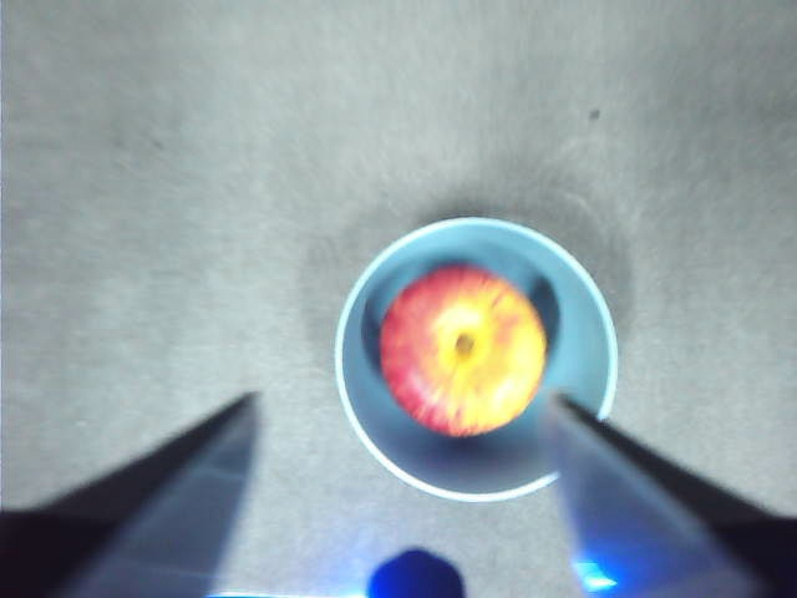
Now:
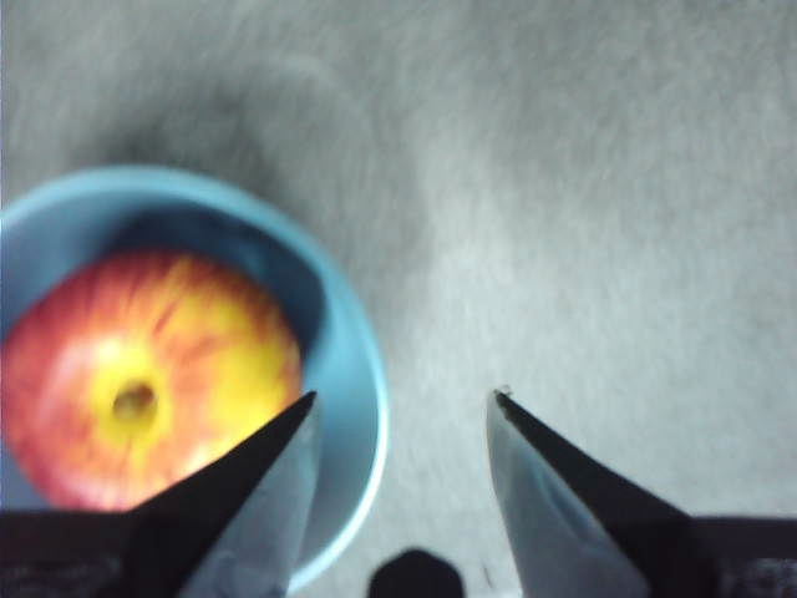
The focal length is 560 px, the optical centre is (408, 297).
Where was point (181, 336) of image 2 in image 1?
[504, 312]
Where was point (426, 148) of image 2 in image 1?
[644, 258]
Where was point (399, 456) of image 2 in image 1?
hidden
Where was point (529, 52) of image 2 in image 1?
[724, 215]
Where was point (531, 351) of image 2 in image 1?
[694, 414]
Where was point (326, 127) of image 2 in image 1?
[581, 232]
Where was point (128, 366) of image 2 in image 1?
[472, 321]
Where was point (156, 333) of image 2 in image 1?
[492, 306]
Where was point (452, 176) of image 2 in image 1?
[658, 278]
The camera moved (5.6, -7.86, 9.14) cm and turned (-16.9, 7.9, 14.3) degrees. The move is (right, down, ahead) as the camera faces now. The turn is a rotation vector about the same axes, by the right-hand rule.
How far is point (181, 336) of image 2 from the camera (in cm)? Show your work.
Match in image 1: (504, 312)
Lens distortion: small
Without the rotation = (504, 312) rotated by (16.9, -7.9, -14.3) degrees = (408, 130)
Disparity in x = 408 - 181 = 227 px
Pixels from centre = 408 - 408 = 0 px
Depth = (focal length · move right - pixels from centre · move ahead) / disparity = (560 · 5.6 - 0 · 9.14) / 227 = (3136 - 0) / 227 = 3136 / 227 = 13.8 cm
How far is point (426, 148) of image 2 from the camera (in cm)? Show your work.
Match in image 1: (644, 258)
Lens distortion: small
Without the rotation = (644, 258) rotated by (16.9, -7.9, -14.3) degrees = (535, 39)
Disparity in x = 535 - 426 = 109 px
Pixels from centre = 535 - 408 = 127 px
Depth = (focal length · move right - pixels from centre · move ahead) / disparity = (560 · 5.6 - 127 · 9.14) / 109 = (3136 - 1160.78) / 109 = 1975.22 / 109 = 18.1 cm
